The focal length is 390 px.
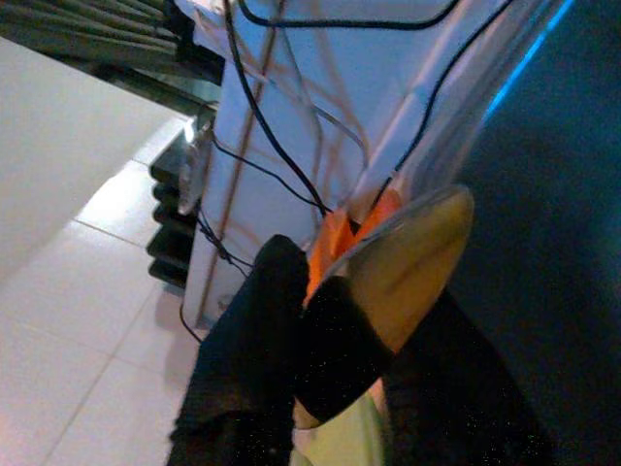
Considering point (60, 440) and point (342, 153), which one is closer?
point (342, 153)

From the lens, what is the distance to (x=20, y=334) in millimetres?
810

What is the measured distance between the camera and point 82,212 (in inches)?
40.23

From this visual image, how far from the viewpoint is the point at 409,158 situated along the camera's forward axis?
0.42 metres

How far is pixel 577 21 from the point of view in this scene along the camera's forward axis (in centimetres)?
25.3

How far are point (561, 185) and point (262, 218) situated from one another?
15.24 inches

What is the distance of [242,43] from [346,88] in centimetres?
11.8

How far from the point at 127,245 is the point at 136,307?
0.592 feet

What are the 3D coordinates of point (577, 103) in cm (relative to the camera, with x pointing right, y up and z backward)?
(19.6, 9.0, -28.0)

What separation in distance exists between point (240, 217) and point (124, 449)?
523 mm

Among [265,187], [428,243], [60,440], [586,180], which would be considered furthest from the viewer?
[60,440]

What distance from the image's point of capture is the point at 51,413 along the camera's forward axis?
2.431 ft

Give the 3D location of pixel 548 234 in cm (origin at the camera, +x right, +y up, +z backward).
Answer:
(18.8, -0.7, -30.2)

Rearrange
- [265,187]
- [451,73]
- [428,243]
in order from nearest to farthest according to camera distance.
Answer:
[428,243] < [451,73] < [265,187]

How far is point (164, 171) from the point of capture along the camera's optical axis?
641 millimetres

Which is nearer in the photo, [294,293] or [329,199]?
[294,293]

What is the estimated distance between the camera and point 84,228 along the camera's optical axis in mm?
993

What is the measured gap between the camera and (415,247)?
0.218 ft

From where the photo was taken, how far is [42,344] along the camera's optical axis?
80.8 cm

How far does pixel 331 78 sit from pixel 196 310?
0.61m

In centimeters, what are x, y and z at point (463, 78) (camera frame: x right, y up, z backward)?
(14.3, 13.8, -35.9)

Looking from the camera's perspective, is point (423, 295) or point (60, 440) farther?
point (60, 440)

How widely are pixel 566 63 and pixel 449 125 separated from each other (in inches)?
4.00
